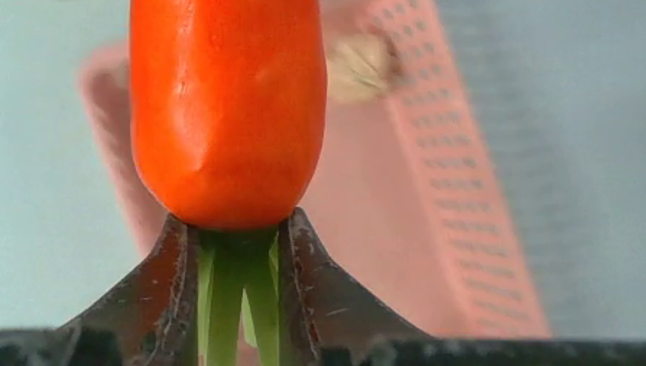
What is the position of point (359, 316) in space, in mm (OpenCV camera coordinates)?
(4, 17, 84)

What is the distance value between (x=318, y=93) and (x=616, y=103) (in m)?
0.456

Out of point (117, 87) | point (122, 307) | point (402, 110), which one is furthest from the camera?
point (402, 110)

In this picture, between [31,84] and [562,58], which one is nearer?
[31,84]

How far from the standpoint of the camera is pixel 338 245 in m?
0.440

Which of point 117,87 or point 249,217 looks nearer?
point 249,217

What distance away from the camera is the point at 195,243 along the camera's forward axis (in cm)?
11.5

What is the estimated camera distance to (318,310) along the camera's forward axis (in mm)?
86

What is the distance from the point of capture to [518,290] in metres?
0.422

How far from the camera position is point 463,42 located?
1.541 ft

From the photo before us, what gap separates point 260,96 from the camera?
4.33 inches

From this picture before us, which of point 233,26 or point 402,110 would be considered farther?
point 402,110

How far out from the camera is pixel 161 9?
0.356 feet

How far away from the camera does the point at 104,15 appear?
386mm

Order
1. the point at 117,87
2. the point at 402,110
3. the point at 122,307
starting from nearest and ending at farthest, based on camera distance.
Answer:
the point at 122,307
the point at 117,87
the point at 402,110

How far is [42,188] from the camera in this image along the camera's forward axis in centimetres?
37.7

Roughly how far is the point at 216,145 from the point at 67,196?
0.310m

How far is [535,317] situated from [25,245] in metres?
0.326

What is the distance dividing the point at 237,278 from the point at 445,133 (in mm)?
313

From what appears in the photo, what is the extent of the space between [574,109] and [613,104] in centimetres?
3.6

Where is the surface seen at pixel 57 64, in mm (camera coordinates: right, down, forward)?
(-171, -76, 378)

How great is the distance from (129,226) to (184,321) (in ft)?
1.070

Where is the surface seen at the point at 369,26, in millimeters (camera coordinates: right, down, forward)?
(30, -105, 418)
